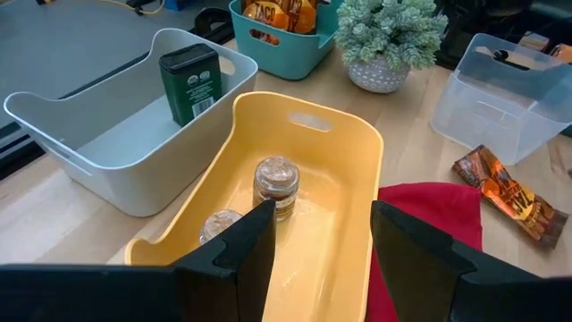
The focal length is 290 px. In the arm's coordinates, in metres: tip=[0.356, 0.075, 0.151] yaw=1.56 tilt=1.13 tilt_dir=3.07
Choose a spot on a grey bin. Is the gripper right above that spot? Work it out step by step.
Grey bin: pixel (98, 125)
Spot straight below the gripper: below the picture
Error right in the picture ≈ -0.206 m
Error up in the picture ≈ 0.188 m
Picture right, in the arm's axes = (cos(yaw), sin(yaw)) = (cos(1.56), sin(1.56)) = (0.011, 1.000)
Picture up, in the arm's axes = (-sin(yaw), cos(yaw)) = (-1.000, 0.011)
Move = error right * picture right + error up * picture up = -0.206 * (0.011, 1.000) + 0.188 * (-1.000, 0.011) = (-0.190, -0.204) m
Target = tip + move = (0.356, 0.075) + (-0.190, -0.204) = (0.166, -0.129) m
Distance to move = sqrt((-0.190)^2 + (-0.204)^2) = 0.279 m
Lined up (within 0.02 m)? 0.279 >= 0.02, so no
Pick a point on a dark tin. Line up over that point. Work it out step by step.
Dark tin: pixel (190, 82)
Spot straight below the gripper: below the picture
Error right in the picture ≈ -0.106 m
Error up in the picture ≈ 0.214 m
Picture right, in the arm's axes = (cos(yaw), sin(yaw)) = (cos(1.56), sin(1.56)) = (0.011, 1.000)
Picture up, in the arm's axes = (-sin(yaw), cos(yaw)) = (-1.000, 0.011)
Move = error right * picture right + error up * picture up = -0.106 * (0.011, 1.000) + 0.214 * (-1.000, 0.011) = (-0.215, -0.104) m
Target = tip + move = (0.356, 0.075) + (-0.215, -0.104) = (0.141, -0.029) m
Distance to move = sqrt((-0.215)^2 + (-0.104)^2) = 0.239 m
Lined up before the move (within 0.02 m)? 0.239 >= 0.02, so no
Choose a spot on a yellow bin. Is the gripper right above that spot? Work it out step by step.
Yellow bin: pixel (353, 179)
Spot straight below the gripper: below the picture
Error right in the picture ≈ 0.071 m
Error up in the picture ≈ 0.132 m
Picture right, in the arm's axes = (cos(yaw), sin(yaw)) = (cos(1.56), sin(1.56)) = (0.011, 1.000)
Picture up, in the arm's axes = (-sin(yaw), cos(yaw)) = (-1.000, 0.011)
Move = error right * picture right + error up * picture up = 0.071 * (0.011, 1.000) + 0.132 * (-1.000, 0.011) = (-0.131, 0.072) m
Target = tip + move = (0.356, 0.075) + (-0.131, 0.072) = (0.225, 0.147) m
Distance to move = sqrt((-0.131)^2 + 0.072^2) = 0.149 m
Lined up (within 0.02 m)? 0.149 >= 0.02, so no
